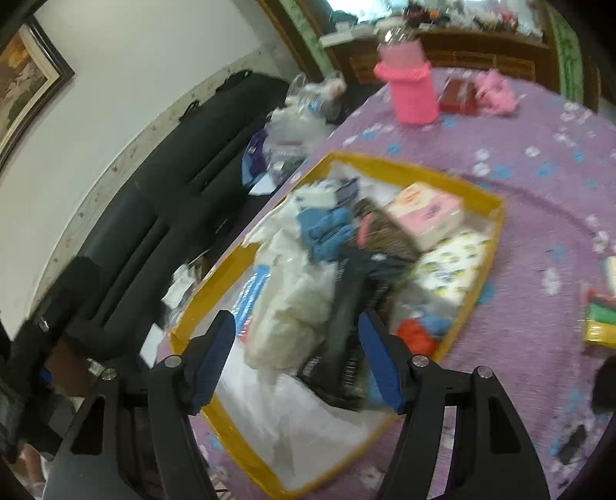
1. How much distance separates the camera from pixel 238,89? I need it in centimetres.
107.3 cm.
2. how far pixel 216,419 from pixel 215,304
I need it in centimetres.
14.7 cm.
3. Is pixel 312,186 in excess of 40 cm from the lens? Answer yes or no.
No.
